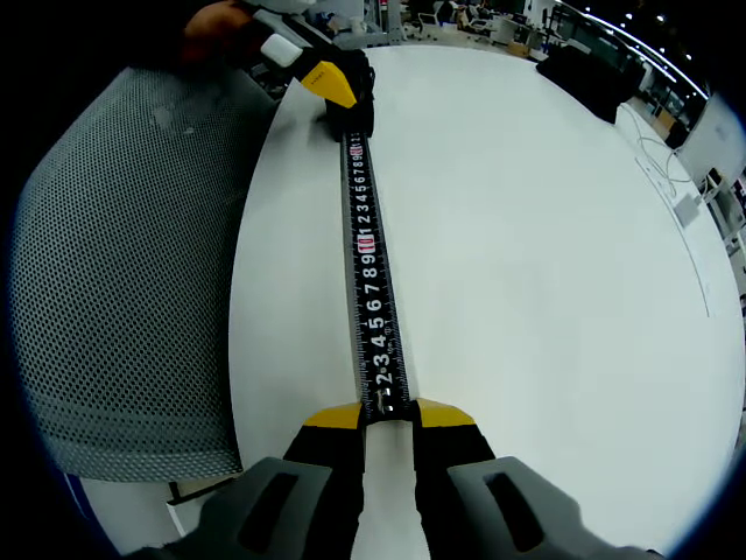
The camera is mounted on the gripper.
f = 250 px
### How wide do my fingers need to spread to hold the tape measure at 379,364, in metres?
0.024 m

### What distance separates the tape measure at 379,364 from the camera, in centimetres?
12.1 cm

